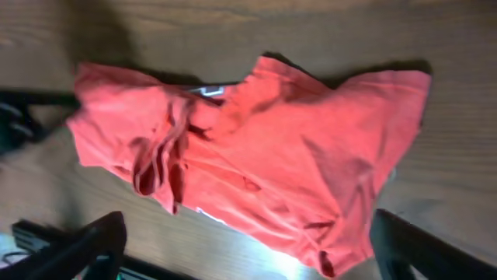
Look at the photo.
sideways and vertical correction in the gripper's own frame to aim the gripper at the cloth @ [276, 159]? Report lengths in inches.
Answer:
1.2 in right, 2.2 in down
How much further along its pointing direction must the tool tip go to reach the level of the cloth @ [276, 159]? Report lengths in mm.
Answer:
157 mm
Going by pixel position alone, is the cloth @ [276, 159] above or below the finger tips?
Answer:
above
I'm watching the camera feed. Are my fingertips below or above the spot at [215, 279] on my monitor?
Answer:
above
